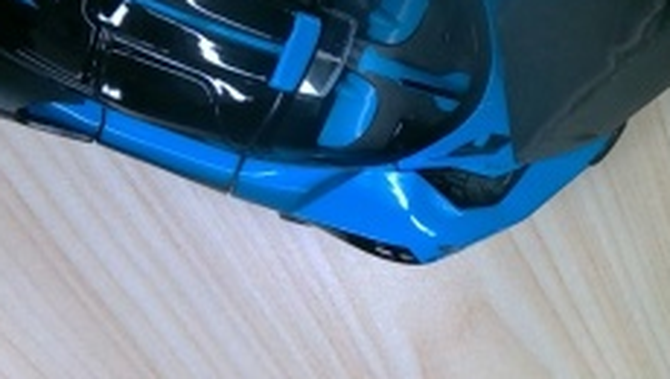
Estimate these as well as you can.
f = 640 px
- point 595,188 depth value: 0.14 m
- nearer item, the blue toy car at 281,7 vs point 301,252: the blue toy car at 281,7
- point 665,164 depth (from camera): 0.14 m
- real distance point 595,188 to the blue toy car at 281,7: 0.09 m
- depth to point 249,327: 0.16 m
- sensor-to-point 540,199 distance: 0.10 m
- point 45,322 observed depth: 0.15 m
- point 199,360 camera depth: 0.16 m
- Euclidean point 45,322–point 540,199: 0.12 m
